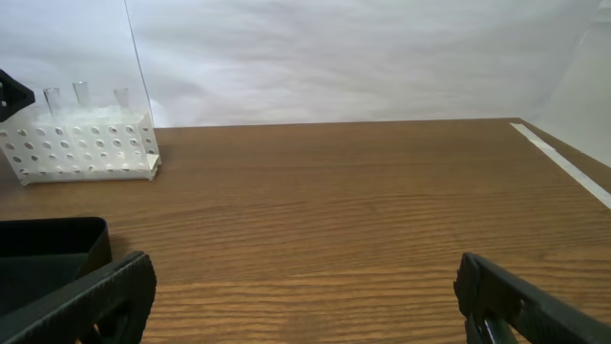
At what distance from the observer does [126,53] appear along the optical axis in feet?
1.743

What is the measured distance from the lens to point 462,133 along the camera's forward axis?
0.615m

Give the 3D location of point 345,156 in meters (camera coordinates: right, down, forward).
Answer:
(0.066, -0.033, 0.524)

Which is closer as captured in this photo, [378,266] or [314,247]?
[378,266]

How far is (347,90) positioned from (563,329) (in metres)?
0.586

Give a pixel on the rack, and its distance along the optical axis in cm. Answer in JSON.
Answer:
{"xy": [82, 148], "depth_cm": 41.3}

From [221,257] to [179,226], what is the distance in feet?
0.248

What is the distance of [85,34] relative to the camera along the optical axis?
50.9cm

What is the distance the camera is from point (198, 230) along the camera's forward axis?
0.363 m

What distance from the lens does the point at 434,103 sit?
25.55 inches

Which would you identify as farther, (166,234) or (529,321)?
(166,234)

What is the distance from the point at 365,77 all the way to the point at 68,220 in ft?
1.686

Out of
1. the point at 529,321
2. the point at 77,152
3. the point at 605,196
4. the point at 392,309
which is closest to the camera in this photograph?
the point at 529,321

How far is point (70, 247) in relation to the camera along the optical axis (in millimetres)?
320

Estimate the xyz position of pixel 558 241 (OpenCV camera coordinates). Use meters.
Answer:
(0.296, 0.077, 0.362)

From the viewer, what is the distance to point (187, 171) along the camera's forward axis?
1.551ft

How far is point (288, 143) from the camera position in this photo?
55.7 cm

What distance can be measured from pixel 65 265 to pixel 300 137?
391 millimetres
